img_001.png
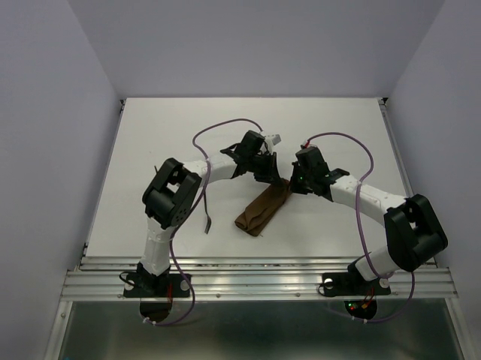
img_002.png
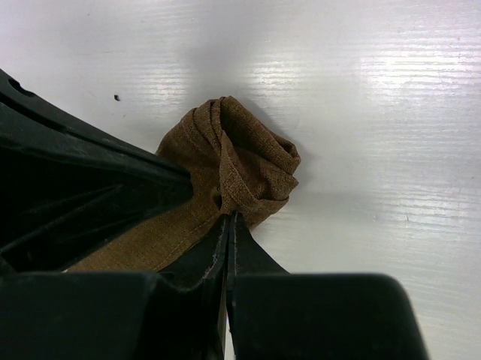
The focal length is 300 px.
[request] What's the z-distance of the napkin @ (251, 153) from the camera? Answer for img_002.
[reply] About 0.164m
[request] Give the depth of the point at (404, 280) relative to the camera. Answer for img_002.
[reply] About 0.181m
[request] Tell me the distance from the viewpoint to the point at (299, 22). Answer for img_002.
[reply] About 0.162m
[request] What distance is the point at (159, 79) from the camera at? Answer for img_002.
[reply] About 0.196m
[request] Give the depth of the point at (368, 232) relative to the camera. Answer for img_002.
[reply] About 0.180m
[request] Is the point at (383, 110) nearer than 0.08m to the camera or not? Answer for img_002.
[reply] No
